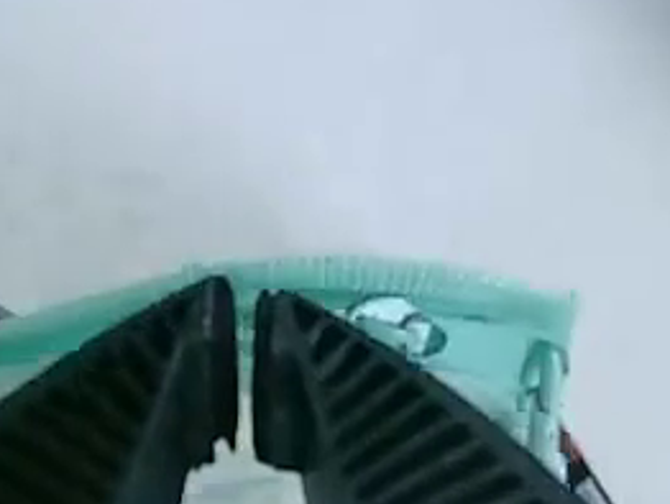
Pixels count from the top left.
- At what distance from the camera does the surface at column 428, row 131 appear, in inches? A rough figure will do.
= 18
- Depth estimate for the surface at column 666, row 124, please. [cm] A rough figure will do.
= 49
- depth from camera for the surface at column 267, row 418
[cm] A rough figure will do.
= 13
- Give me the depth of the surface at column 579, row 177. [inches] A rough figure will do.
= 18
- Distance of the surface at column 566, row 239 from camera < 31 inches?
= Yes
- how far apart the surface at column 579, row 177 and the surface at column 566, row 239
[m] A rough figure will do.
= 0.03
